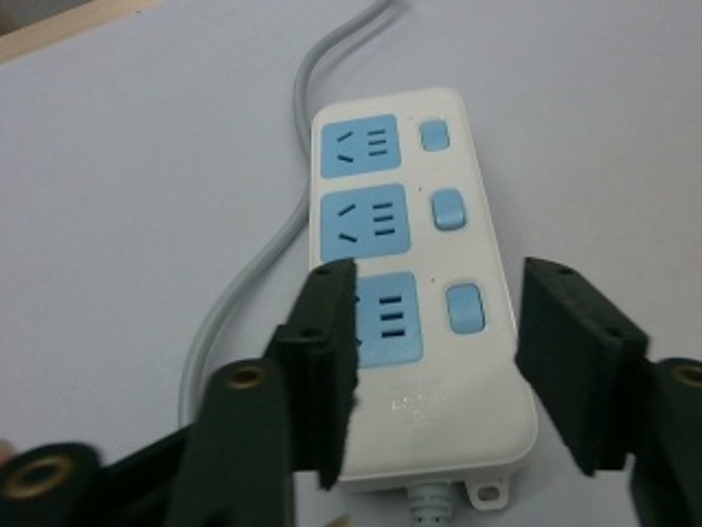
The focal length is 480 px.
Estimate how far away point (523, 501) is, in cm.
15.8
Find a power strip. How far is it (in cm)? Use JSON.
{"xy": [444, 418], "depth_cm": 14.7}
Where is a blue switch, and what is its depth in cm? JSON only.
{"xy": [463, 299], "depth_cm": 16.4}
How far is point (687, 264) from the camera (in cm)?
19.3
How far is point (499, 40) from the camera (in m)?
0.287
